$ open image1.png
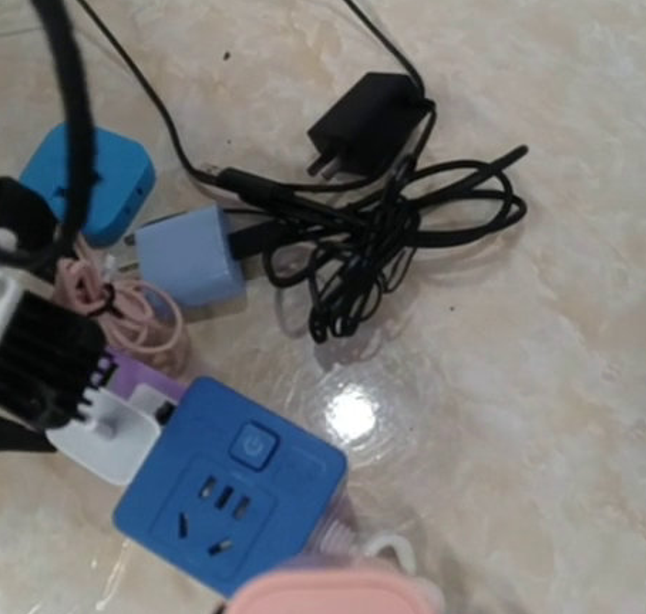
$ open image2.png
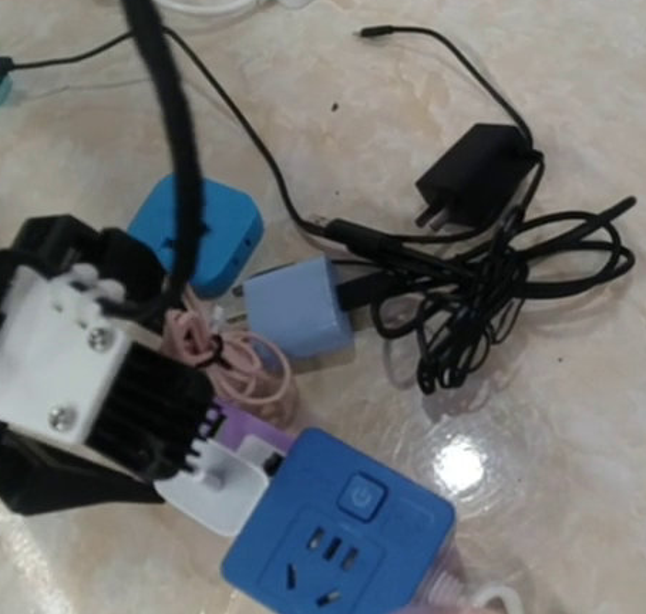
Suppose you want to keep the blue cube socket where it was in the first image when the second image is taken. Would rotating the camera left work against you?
yes
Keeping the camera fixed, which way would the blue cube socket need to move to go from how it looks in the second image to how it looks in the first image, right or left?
left
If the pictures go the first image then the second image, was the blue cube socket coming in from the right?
no
